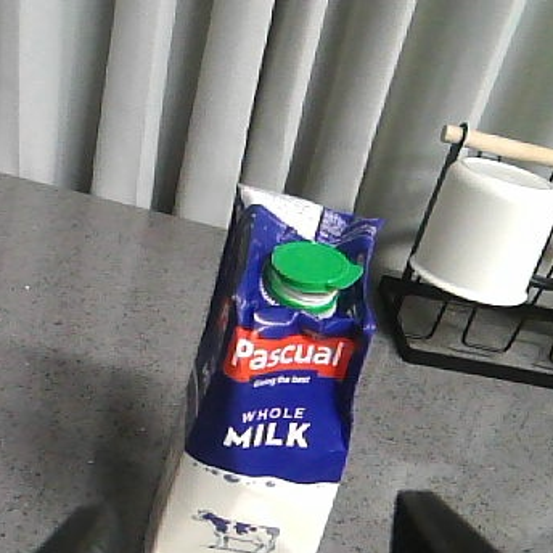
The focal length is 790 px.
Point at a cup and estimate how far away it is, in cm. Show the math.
Position in the image: (492, 217)
Edges: (483, 303), (536, 175)
Span in pixels = √((536 − 483)² + (303 − 175)²) = 139 px
Actual span ≈ 10.5 cm
Distance = focal length × actual span ÷ span in pixels = 790 × 10.5 ÷ 139 = 59.7 cm
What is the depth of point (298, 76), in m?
0.721
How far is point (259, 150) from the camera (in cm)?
76.6
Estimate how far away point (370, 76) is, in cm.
72.4
